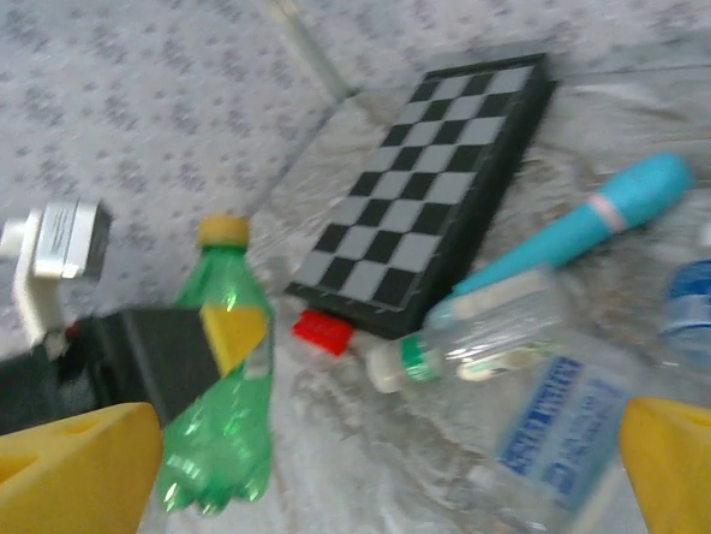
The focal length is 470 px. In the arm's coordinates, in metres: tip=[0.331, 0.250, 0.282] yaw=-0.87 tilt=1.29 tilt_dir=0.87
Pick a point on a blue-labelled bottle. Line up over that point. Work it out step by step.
Blue-labelled bottle: pixel (565, 438)
Spot straight below the gripper: below the picture
Error right in the picture: about 0.000 m
Error up in the picture: about 0.071 m
Picture right, in the arm's axes = (cos(yaw), sin(yaw)) = (cos(-0.87), sin(-0.87)) = (0.645, -0.764)
Picture up, in the arm's axes = (-sin(yaw), cos(yaw)) = (0.764, 0.645)
Move = error right * picture right + error up * picture up = 0.000 * (0.645, -0.764) + 0.071 * (0.764, 0.645) = (0.054, 0.046) m
New position = tip + move = (0.331, 0.250) + (0.054, 0.046) = (0.385, 0.296) m
Length of the move = sqrt(0.054^2 + 0.046^2) = 0.071 m
Lined up already (within 0.02 m)? 0.071 >= 0.02, so no
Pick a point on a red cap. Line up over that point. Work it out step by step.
Red cap: pixel (318, 332)
Spot straight below the gripper: below the picture
Error right in the picture: about -0.212 m
Error up in the picture: about 0.240 m
Picture right, in the arm's axes = (cos(yaw), sin(yaw)) = (cos(-0.87), sin(-0.87)) = (0.645, -0.764)
Picture up, in the arm's axes = (-sin(yaw), cos(yaw)) = (0.764, 0.645)
Move = error right * picture right + error up * picture up = -0.212 * (0.645, -0.764) + 0.240 * (0.764, 0.645) = (0.047, 0.317) m
New position = tip + move = (0.331, 0.250) + (0.047, 0.317) = (0.378, 0.567) m
Length of the move = sqrt(0.047^2 + 0.317^2) = 0.320 m
Lined up already (within 0.02 m)? 0.320 >= 0.02, so no
